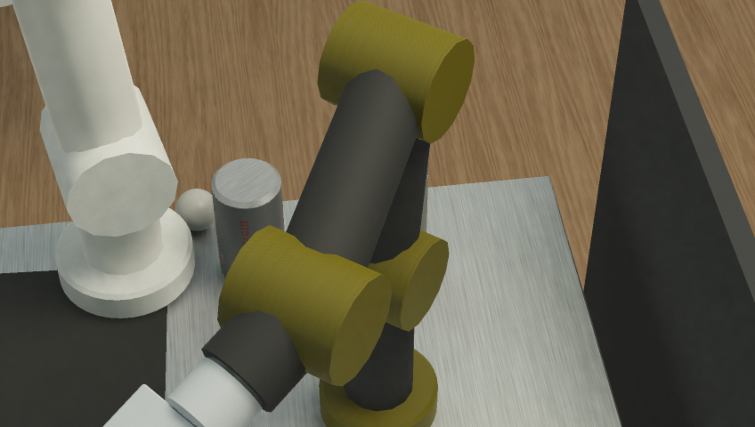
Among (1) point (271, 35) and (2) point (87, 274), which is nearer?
(2) point (87, 274)

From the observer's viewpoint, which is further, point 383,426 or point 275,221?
point 275,221

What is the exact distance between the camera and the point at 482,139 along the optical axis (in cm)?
274.4

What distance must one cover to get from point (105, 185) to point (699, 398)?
558 mm

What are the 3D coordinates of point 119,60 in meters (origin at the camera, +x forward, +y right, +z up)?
(1.345, -0.221, 0.131)

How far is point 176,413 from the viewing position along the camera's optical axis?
3.379ft

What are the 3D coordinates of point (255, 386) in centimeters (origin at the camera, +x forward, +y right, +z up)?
(102.7, -7.9, -11.3)

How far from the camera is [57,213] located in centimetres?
262.2

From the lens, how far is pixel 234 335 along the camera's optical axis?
1.036 m

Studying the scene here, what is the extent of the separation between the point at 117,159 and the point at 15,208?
1.309m

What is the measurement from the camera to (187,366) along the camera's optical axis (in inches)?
58.23

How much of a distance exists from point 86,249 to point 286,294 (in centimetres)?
51.8

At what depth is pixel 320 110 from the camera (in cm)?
279.5

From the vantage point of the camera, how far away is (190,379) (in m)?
1.037

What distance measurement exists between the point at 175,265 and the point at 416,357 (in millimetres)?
256

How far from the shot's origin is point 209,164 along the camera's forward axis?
2.702m

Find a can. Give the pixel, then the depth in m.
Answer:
[244,205], 1.457 m

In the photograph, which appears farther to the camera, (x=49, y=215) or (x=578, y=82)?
(x=578, y=82)
